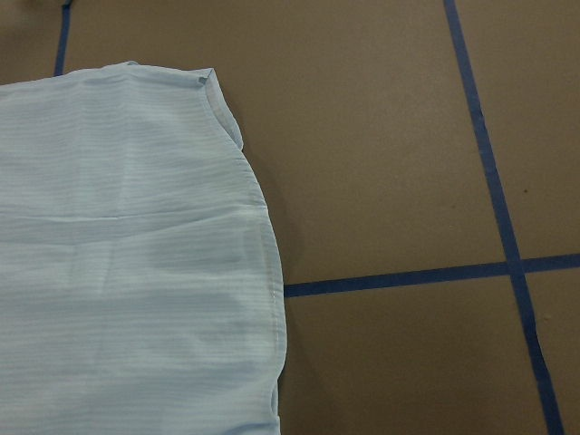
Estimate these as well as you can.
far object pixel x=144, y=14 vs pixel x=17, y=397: pixel x=144, y=14
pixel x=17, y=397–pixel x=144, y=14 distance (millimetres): 383
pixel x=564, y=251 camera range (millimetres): 303
